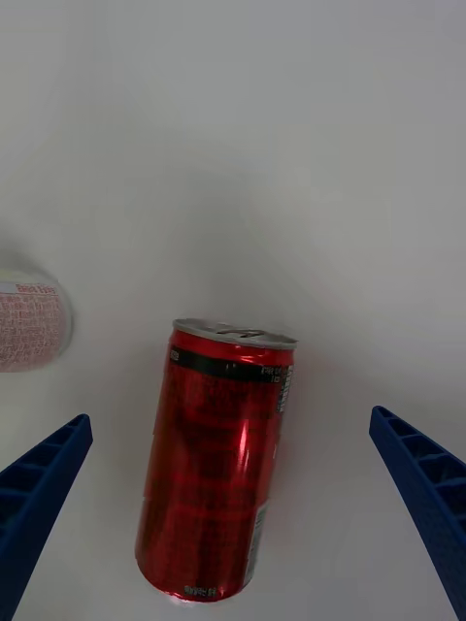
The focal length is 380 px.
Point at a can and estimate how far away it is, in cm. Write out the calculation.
Position in the image: (221, 467)
Edge pixels: (151, 452), (272, 475)
Size in the image = √((272 - 151)² + (475 - 452)²) = 123 px
Real size ≈ 4.9 cm
Distance = focal length × real size / size in the image = 380 × 4.9 / 123 = 15.1 cm
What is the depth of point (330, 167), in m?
0.177
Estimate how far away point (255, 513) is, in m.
0.147
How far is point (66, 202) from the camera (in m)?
0.205
